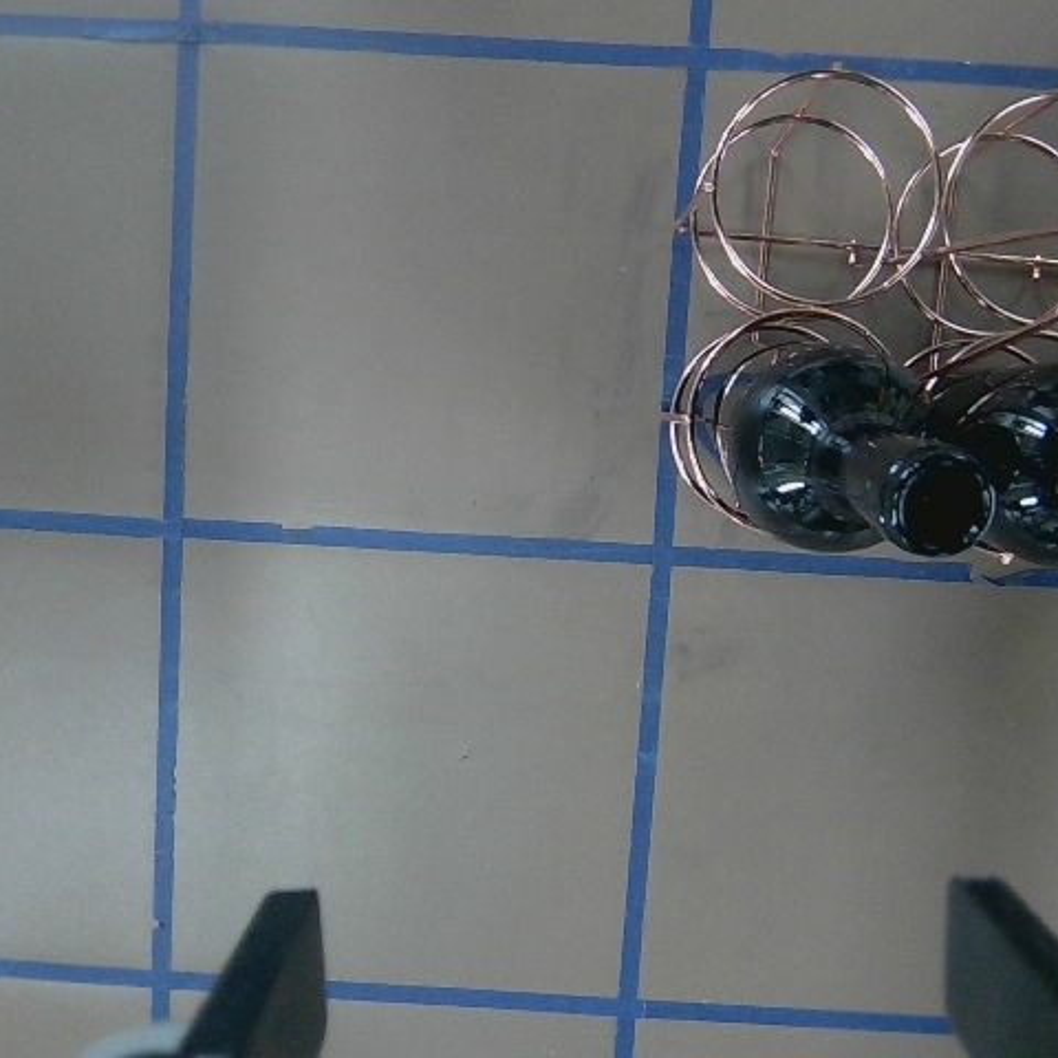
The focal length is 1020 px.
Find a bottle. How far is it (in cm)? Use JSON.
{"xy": [834, 472], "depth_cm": 30.6}
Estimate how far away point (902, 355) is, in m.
0.50
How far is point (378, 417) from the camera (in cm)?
50.1
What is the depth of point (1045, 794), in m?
0.52
